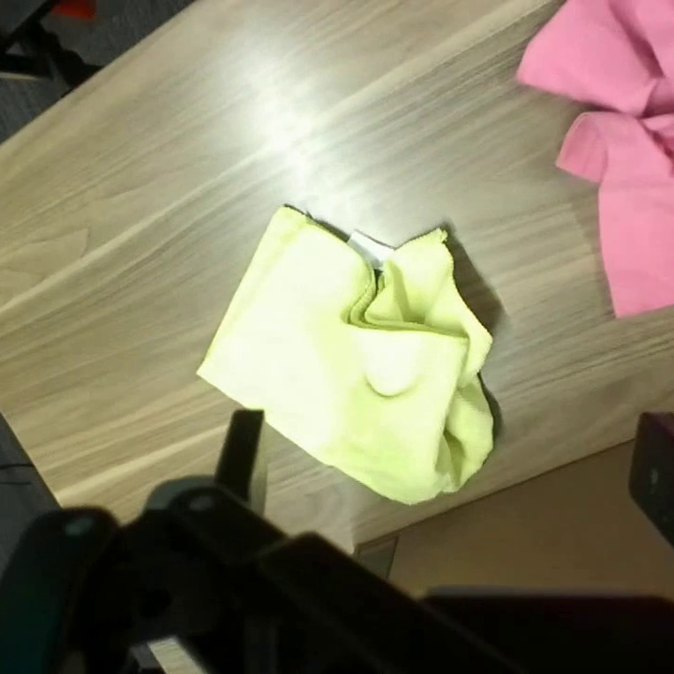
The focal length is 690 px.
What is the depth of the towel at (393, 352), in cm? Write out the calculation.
True size ≈ 19.9 cm
Opposite edges: (243, 278), (486, 399)
Size in pixels = √((486 - 243)² + (399 - 278)²) = 271 px
Distance = focal length × true size / size in pixels = 690 × 19.9 / 271 = 50.7 cm
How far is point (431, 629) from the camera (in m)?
0.077
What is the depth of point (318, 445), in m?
0.541
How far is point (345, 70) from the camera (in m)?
0.456
